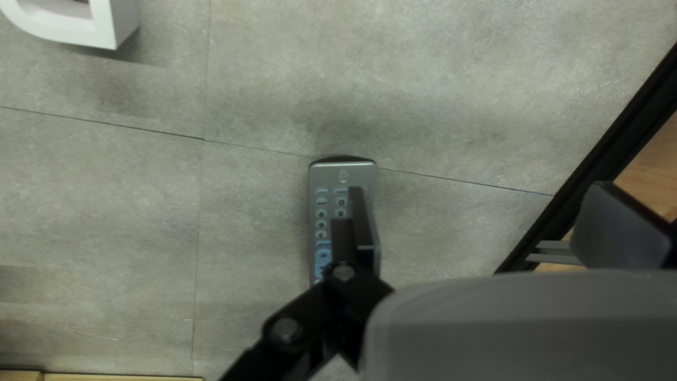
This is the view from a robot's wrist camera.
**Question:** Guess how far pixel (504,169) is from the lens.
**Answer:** 31.2 centimeters.

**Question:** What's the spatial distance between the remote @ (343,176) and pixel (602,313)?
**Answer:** 20.3 centimeters.

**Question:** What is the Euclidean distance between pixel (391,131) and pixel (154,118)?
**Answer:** 16.4 centimeters.

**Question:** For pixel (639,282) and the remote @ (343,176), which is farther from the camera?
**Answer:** The remote @ (343,176).

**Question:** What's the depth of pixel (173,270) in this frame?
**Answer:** 35.4 centimeters.

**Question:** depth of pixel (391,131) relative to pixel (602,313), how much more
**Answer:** 20.5 centimeters.

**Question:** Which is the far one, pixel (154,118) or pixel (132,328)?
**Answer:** Pixel (132,328).

